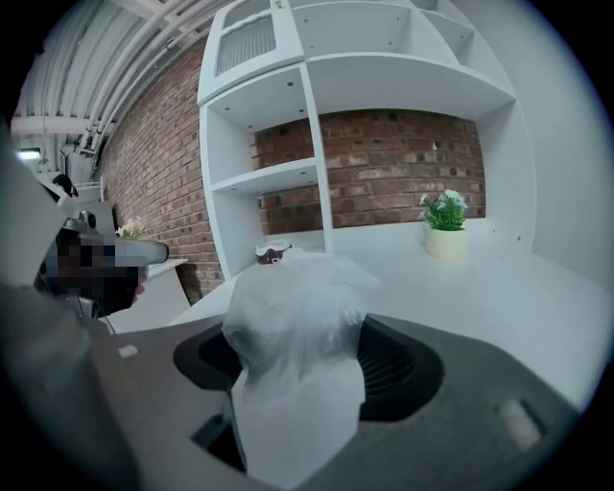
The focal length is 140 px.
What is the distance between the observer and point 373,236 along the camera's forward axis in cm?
47.1

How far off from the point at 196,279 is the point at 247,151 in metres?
0.848

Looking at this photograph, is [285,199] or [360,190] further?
[285,199]

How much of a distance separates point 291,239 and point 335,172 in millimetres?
308

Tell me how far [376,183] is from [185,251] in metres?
1.104

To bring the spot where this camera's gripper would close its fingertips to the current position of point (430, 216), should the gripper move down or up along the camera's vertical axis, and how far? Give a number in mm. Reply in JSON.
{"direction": "up", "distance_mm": 127}

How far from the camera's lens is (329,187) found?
0.537 metres

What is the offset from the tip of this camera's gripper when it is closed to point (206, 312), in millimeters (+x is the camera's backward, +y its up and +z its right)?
(-125, -79, -180)

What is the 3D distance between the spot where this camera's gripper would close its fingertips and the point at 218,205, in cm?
33.3

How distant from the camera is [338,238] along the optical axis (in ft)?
1.641

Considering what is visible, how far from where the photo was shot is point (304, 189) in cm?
55.5

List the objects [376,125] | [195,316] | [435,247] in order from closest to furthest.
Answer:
1. [195,316]
2. [435,247]
3. [376,125]

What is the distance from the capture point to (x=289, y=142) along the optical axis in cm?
51.4

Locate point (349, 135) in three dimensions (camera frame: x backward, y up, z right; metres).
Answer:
(-0.468, 0.411, 0.172)

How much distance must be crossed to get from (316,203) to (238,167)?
0.310 m

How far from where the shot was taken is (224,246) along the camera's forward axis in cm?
34.1

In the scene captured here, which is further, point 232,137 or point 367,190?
point 367,190

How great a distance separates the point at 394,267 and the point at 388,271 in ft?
0.108

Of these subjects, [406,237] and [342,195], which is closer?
[406,237]

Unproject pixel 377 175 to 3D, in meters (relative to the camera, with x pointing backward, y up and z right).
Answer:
(-0.490, 0.260, 0.278)

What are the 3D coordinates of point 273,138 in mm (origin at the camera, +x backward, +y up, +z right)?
(-519, 433, -127)

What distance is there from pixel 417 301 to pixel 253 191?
0.483 m

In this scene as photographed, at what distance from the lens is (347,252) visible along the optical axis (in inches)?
18.09

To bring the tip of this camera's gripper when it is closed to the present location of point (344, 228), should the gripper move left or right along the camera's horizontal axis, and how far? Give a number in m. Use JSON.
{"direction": "right", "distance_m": 0.146}

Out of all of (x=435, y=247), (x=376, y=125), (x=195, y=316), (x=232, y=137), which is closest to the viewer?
(x=195, y=316)

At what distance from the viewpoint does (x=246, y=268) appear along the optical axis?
421 millimetres

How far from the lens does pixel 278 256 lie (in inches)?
13.25
